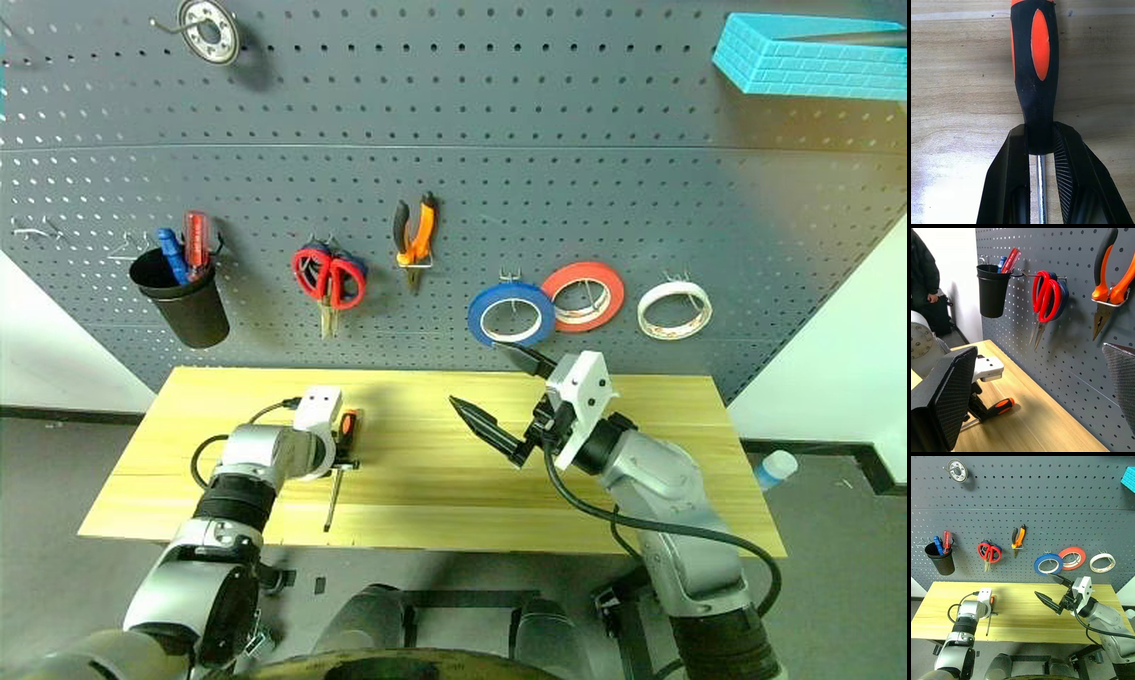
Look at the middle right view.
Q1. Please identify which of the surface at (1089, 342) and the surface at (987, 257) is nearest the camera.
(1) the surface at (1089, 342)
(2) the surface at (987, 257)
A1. 1

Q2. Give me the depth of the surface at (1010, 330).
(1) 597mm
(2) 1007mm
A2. 1

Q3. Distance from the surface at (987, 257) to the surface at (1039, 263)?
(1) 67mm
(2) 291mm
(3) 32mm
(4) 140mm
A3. 2

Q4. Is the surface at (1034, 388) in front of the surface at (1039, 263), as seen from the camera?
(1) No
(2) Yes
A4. 1

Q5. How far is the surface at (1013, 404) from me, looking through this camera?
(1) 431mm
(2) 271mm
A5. 1

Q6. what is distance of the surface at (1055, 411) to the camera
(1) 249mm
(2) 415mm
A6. 2

